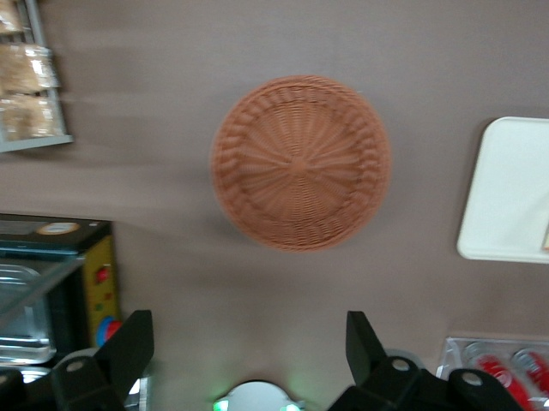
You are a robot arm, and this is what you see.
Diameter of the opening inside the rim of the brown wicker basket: 27.5 cm
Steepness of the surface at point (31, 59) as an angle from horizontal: 6 degrees
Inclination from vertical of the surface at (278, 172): 88 degrees
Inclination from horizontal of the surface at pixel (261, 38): 0 degrees
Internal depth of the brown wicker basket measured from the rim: 4.8 cm
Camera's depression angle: 73 degrees
